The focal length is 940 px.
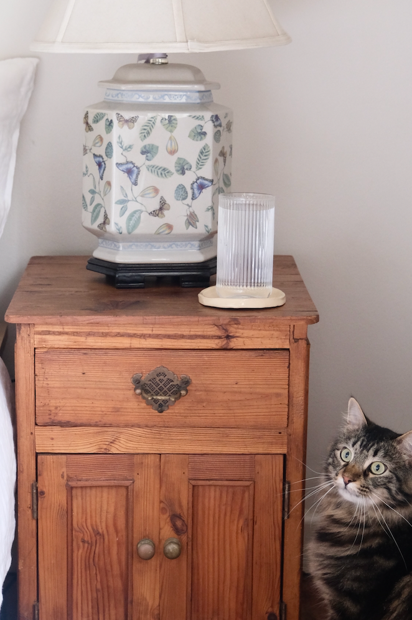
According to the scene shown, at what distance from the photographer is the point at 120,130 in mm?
1495

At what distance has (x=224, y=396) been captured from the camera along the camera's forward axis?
1.45m

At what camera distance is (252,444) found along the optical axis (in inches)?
57.9

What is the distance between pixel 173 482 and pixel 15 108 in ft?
2.42

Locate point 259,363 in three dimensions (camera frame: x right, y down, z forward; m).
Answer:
(0.08, 0.08, 1.44)

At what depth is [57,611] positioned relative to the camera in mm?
1510

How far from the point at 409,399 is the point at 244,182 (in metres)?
0.56

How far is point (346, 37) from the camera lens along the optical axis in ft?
5.83

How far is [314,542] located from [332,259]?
0.62 meters

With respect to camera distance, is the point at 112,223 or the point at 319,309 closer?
the point at 112,223

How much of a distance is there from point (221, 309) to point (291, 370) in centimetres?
14

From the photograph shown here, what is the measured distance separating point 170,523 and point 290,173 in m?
0.73

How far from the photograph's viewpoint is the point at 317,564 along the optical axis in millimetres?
1443

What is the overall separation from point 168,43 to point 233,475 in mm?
663

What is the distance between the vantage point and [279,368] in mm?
1440

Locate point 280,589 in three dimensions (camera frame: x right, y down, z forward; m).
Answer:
(0.12, 0.45, 1.52)

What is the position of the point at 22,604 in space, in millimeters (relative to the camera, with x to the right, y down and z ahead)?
(-295, 475, 1511)

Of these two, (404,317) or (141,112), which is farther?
(404,317)

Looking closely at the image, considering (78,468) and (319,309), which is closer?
(78,468)

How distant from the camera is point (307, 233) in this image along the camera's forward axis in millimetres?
1864

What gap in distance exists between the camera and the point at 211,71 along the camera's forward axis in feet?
5.84
